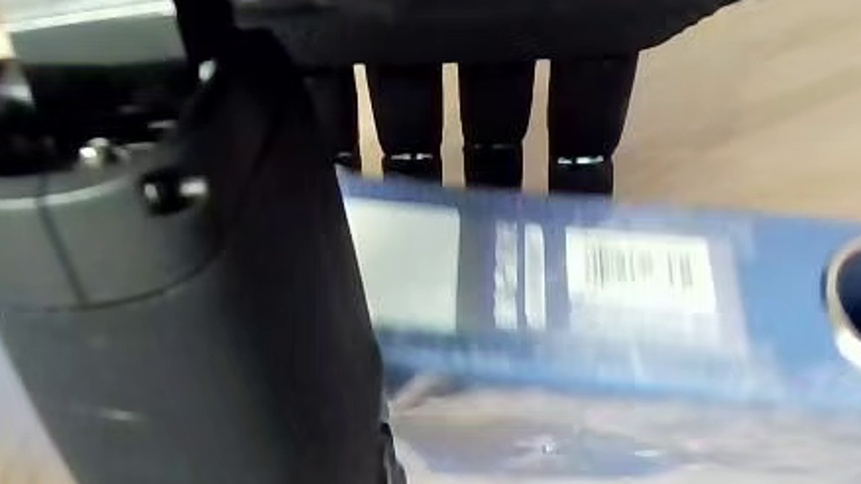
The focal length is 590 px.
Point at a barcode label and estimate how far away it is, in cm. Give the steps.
Pixel: (618, 268)
Opposite edges: (566, 266), (711, 277)
Size in pixels = √((711 − 566)² + (277 − 266)²) = 145 px
Physical size ≈ 2.4 cm
Distance = focal length × physical size ÷ size in pixels = 590 × 2.4 ÷ 145 = 9.8 cm
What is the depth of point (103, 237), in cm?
4.4
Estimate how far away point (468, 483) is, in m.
0.201
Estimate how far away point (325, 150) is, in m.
0.066
